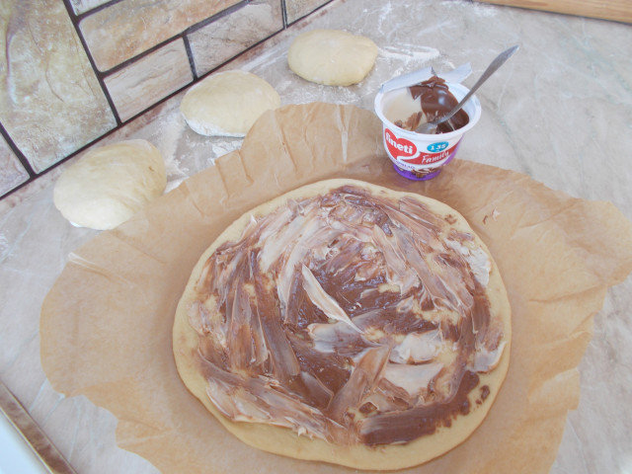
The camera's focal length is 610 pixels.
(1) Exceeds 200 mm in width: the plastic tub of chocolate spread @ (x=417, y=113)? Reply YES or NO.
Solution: NO
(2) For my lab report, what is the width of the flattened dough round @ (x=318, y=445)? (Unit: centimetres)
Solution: 24.6 cm
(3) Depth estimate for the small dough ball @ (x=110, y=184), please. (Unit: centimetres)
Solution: 54.9 cm
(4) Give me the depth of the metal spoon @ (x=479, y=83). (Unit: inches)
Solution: 20.7 in
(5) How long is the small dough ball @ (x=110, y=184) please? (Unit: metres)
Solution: 0.105 m
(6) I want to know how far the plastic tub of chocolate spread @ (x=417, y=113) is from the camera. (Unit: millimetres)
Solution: 581 mm
